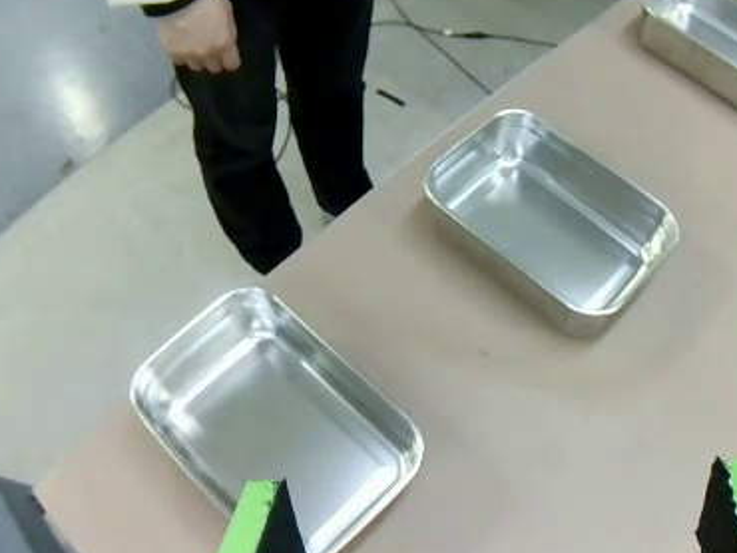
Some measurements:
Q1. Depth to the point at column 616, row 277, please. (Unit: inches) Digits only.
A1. 22.2

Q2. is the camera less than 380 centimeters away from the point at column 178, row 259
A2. Yes.

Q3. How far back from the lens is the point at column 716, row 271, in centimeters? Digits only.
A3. 56.5

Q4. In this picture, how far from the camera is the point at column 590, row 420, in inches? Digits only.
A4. 19.9

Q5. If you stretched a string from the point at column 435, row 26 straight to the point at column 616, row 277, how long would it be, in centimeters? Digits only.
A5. 164.3

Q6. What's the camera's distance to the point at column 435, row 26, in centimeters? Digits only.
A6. 203.4

